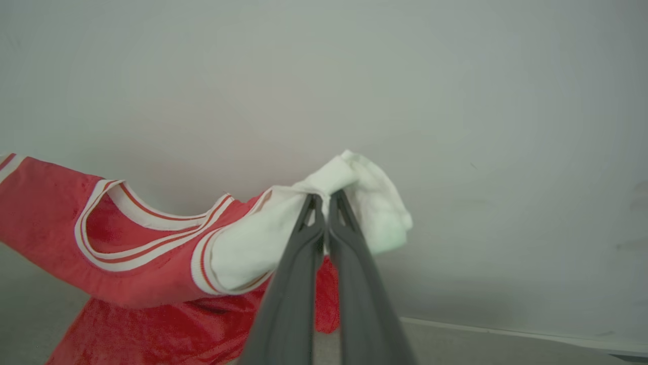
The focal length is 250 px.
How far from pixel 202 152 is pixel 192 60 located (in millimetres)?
104

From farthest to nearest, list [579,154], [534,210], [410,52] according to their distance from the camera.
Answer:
[534,210], [579,154], [410,52]

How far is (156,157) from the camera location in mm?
311

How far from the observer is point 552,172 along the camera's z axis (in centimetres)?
24.9

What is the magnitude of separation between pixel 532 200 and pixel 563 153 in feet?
0.197

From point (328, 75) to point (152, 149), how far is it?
0.781 feet

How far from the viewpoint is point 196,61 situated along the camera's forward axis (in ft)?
0.769

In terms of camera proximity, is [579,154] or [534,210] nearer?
[579,154]

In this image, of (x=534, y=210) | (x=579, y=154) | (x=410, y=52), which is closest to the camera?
(x=410, y=52)

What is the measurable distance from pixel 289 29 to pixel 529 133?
243mm

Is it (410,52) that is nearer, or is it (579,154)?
(410,52)

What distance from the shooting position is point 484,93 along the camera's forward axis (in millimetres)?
217

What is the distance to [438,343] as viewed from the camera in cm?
29.7

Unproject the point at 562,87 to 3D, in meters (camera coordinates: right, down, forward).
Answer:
(0.207, -0.079, 0.204)

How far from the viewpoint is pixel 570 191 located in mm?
255

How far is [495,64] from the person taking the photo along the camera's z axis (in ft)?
0.665

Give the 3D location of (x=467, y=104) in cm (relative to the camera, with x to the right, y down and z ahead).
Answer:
(13.3, -6.8, 22.5)

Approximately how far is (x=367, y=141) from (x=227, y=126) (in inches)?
6.06

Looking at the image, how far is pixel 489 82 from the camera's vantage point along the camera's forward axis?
211 millimetres

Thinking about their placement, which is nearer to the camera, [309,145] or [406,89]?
[406,89]

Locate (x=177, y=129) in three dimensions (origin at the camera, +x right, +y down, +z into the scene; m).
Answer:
(-0.168, -0.057, 0.282)

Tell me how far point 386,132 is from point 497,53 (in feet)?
0.363

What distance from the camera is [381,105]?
23.6 cm
